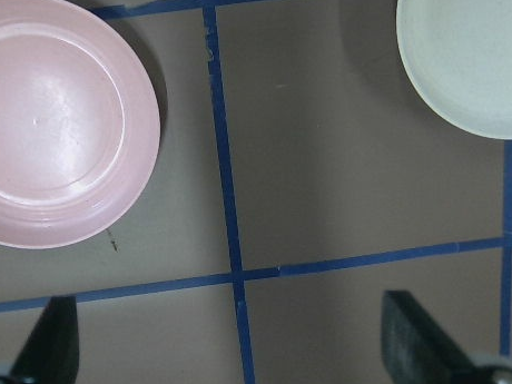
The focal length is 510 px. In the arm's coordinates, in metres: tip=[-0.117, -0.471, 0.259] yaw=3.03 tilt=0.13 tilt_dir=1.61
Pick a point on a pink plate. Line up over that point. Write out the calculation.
Pink plate: pixel (26, 110)
Going straight down, the gripper lands at: (195, 113)
Error right in the image ≈ -0.138 m
Error up in the image ≈ 0.005 m
Image right, in the arm's axes = (cos(yaw), sin(yaw)) = (cos(3.03), sin(3.03)) = (-0.994, 0.111)
Image up, in the arm's axes = (-sin(yaw), cos(yaw)) = (-0.111, -0.994)
Move = error right × image right + error up × image up = -0.138 × (-0.994, 0.111) + 0.005 × (-0.111, -0.994) = (0.137, -0.020) m
Goal = tip + move = (-0.117, -0.471) + (0.137, -0.020) = (0.020, -0.491) m
Length of the move = √(0.137² + (-0.020)²) = 0.138 m
Already lined up (within 0.02 m)? 0.138 ≥ 0.02, so no
